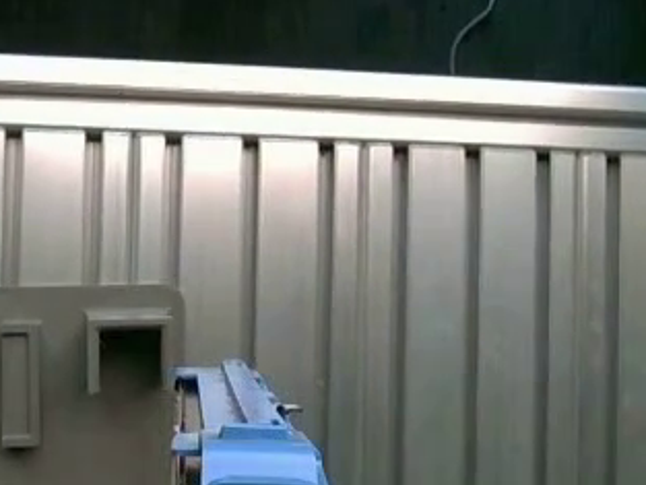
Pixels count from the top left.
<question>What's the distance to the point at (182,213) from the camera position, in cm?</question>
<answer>40.7 cm.</answer>
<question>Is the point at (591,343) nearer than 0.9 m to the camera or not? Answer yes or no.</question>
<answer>Yes.</answer>
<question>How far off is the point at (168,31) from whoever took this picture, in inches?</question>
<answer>47.0 in.</answer>
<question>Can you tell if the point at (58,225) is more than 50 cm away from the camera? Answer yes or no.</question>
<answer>No.</answer>
